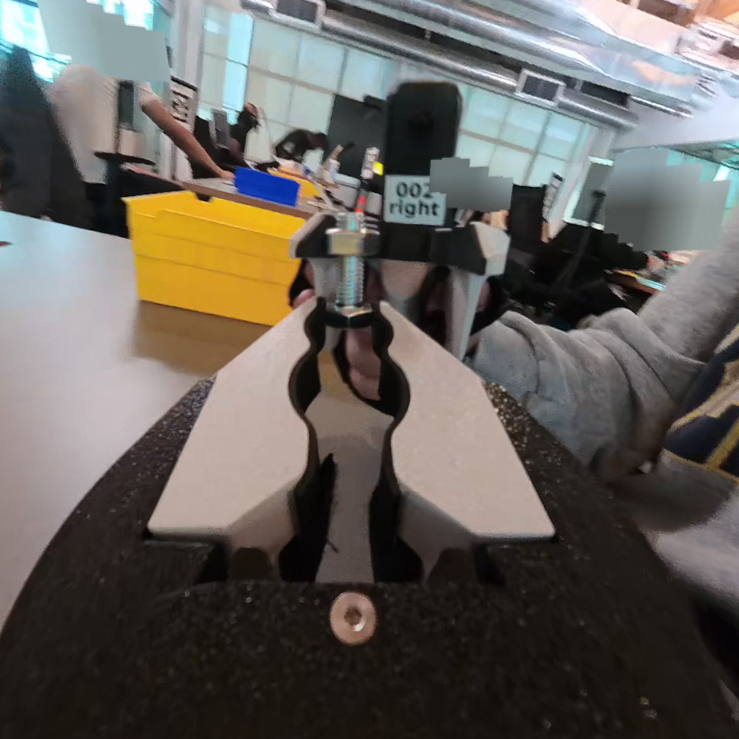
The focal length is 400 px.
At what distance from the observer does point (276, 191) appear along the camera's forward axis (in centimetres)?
170.2

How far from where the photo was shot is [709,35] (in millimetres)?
3978

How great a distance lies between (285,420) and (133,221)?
0.380 metres

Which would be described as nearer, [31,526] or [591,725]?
[591,725]

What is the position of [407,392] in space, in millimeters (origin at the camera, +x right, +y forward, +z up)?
(8, 92, -5)

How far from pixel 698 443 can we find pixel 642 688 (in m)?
0.292

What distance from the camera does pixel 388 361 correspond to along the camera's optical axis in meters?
0.102

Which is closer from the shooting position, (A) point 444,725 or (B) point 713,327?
(A) point 444,725

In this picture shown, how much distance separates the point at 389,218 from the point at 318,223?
0.465ft

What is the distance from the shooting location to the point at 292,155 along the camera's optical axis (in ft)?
10.339

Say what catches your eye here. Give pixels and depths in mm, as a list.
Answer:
- grey table (5, 356): 265 mm
- silver bolt (351, 275): 128 mm
- yellow bin (214, 260): 388 mm
- hex nut (351, 243): 122 mm
- grey sleeve (592, 372): 338 mm

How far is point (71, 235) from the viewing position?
560mm

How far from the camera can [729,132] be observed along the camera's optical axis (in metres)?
4.556

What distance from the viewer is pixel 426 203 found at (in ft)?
0.811

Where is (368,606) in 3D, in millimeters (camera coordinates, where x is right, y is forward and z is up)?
(0, 53, -30)

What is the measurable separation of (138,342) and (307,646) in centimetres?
35.1

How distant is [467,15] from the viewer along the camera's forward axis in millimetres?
4017
